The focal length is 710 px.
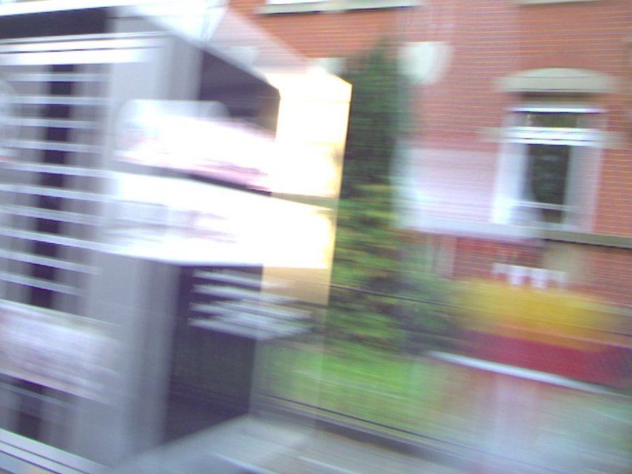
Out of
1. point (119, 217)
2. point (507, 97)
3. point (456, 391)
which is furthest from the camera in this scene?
point (507, 97)

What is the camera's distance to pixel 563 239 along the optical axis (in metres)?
9.50

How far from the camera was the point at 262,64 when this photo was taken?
126 inches

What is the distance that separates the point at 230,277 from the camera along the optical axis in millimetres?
3169

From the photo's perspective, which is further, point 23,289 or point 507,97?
point 507,97

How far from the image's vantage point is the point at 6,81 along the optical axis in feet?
9.01

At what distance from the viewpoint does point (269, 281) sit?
3.67m

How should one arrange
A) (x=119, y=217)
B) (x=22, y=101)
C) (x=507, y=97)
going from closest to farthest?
(x=119, y=217) → (x=22, y=101) → (x=507, y=97)

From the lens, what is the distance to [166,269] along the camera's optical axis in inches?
104

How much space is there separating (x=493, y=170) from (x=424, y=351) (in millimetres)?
3040

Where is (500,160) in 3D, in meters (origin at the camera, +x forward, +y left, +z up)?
(11.33, -2.71, 1.11)

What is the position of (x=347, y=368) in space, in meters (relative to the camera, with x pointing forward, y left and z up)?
(7.65, -0.31, -1.33)

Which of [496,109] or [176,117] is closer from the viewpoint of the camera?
[176,117]

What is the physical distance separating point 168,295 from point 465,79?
50.9 inches

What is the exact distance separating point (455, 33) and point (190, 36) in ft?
3.16

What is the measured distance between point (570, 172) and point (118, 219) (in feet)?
49.4

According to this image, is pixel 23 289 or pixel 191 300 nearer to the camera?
pixel 23 289

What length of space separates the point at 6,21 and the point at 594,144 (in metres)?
9.74

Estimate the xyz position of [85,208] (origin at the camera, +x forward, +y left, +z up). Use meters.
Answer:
(2.60, 0.88, 0.10)

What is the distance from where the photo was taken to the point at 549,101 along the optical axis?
1132cm

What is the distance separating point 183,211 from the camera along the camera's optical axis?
9.03 feet

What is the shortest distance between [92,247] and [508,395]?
595 centimetres

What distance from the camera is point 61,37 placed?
2641mm
